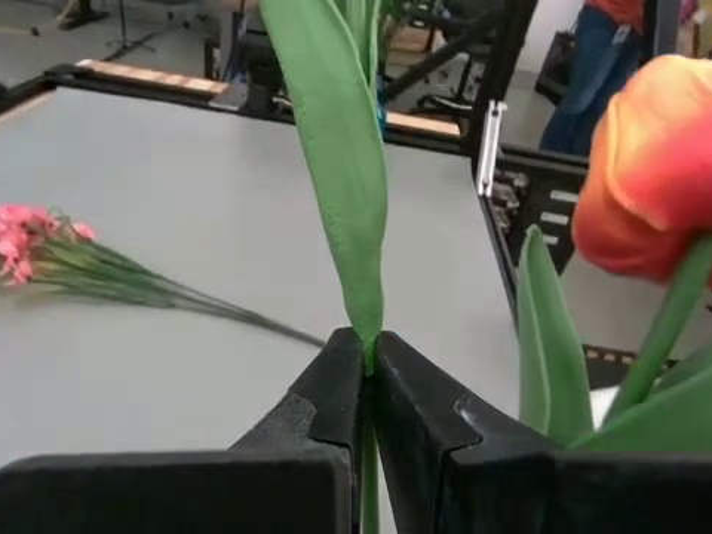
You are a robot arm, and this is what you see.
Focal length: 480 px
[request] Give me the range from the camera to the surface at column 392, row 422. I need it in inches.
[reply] approximately 3.2 inches
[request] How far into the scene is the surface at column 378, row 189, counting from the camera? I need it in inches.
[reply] approximately 4.0 inches
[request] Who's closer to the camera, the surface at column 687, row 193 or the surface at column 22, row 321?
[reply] the surface at column 687, row 193
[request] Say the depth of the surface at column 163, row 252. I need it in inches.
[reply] approximately 18.9 inches
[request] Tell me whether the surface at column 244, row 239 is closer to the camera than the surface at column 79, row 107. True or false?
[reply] true
